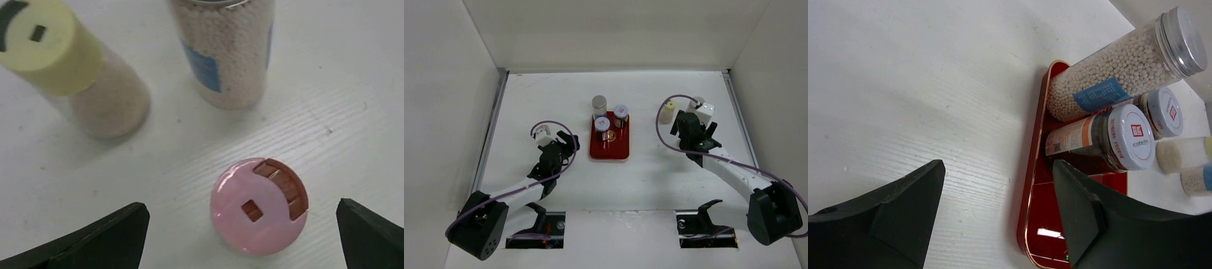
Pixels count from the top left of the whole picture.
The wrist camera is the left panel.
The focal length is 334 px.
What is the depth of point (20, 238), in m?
0.257
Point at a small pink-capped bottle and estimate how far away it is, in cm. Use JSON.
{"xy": [260, 207], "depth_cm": 15.5}
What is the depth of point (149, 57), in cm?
28.7
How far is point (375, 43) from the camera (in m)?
0.289
